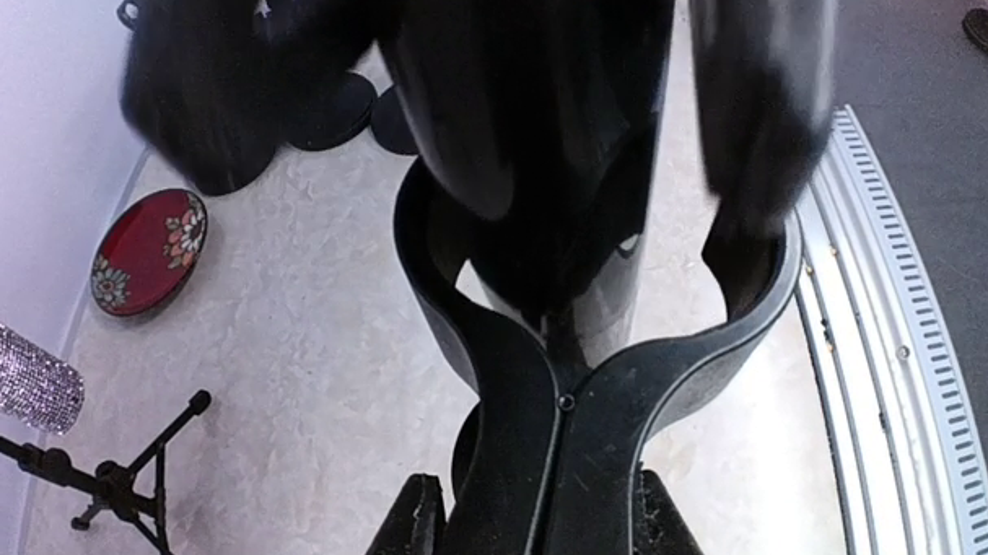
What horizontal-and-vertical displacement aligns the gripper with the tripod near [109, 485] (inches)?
Needs 11.7 in left and 8.7 in down to point at the tripod near [109, 485].
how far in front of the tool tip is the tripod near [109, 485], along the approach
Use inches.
About 5.0 in, forward only.
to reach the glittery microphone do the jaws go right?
No.
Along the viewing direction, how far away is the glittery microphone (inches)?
It's roughly 7.3 in from the lens.
